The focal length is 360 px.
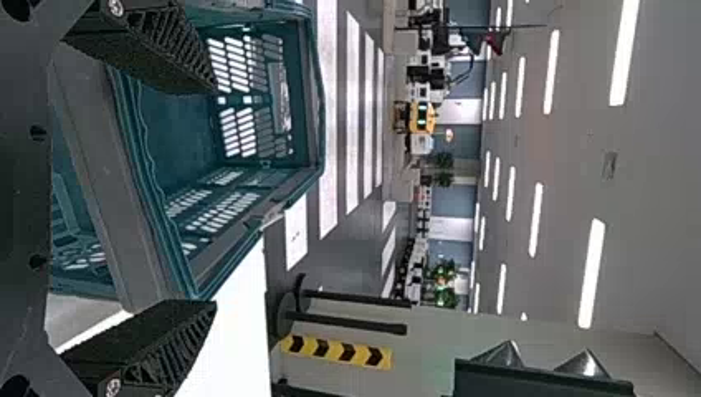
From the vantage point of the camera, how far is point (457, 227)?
12.629 m

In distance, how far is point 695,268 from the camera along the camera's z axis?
7.616 ft

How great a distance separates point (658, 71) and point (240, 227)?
3.708m

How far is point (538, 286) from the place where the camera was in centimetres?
566.5

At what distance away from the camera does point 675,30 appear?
8.759 ft

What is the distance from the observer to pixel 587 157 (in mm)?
4090

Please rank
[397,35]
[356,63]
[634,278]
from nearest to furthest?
[634,278] < [356,63] < [397,35]

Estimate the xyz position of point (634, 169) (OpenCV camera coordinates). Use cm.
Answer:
(246.5, -23.7, 308.9)

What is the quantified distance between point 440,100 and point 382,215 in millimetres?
4244

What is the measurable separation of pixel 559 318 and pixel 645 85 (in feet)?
9.898

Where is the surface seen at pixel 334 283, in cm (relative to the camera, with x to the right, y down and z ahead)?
(-17.2, 94.5, 389.8)

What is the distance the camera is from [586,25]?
4365 mm

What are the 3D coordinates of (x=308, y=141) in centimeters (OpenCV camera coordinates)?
(-5.4, -7.0, 45.4)

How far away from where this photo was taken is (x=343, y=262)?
4.144m

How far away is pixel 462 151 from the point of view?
1239.7 cm

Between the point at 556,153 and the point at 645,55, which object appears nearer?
the point at 645,55

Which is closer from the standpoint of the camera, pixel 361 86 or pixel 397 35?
pixel 361 86

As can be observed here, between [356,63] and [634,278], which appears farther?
[356,63]

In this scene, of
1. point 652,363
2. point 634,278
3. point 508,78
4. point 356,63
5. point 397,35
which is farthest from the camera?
point 508,78

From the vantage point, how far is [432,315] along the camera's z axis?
296.1 centimetres

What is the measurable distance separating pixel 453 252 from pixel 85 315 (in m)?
13.107

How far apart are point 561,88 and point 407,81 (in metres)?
4.198

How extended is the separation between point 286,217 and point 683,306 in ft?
9.095
